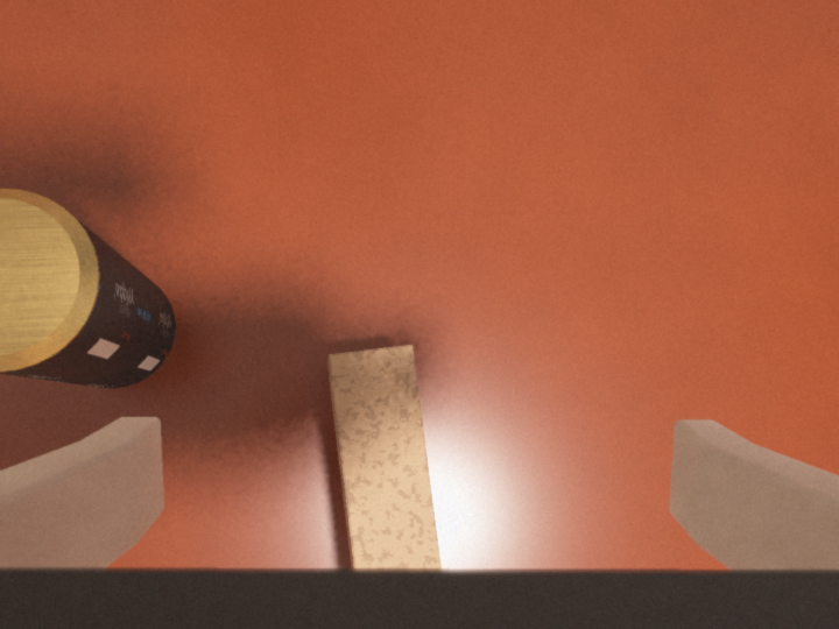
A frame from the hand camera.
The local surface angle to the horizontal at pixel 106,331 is 90°.
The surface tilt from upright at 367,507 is 90°.
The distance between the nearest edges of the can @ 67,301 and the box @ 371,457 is 0.07 m.
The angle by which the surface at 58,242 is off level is 0°.
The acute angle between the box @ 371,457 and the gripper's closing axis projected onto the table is 82°.
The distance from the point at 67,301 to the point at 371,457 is 0.14 m.
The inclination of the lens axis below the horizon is 79°.
